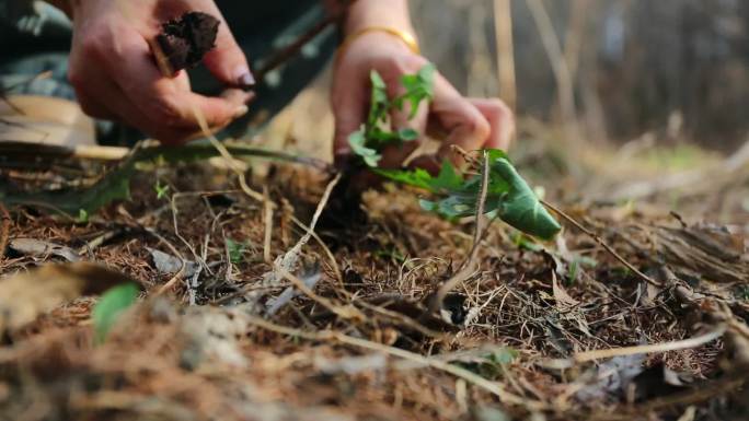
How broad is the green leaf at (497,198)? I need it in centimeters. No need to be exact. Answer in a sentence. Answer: The width of the green leaf at (497,198) is 4 centimeters.
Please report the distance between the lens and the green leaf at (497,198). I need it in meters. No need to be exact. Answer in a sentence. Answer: Looking through the camera, the green leaf at (497,198) is about 0.60 meters away.
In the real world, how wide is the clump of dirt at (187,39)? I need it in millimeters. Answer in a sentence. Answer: To grasp the clump of dirt at (187,39), the gripper must open about 30 millimeters.
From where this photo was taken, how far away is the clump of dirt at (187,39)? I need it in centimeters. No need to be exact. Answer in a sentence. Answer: The range from the camera to the clump of dirt at (187,39) is 63 centimeters.
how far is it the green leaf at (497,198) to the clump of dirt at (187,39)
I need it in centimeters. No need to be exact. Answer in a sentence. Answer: The distance separating the green leaf at (497,198) and the clump of dirt at (187,39) is roughly 22 centimeters.
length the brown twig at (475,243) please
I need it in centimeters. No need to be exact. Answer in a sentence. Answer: The longest side of the brown twig at (475,243) is approximately 8 centimeters.
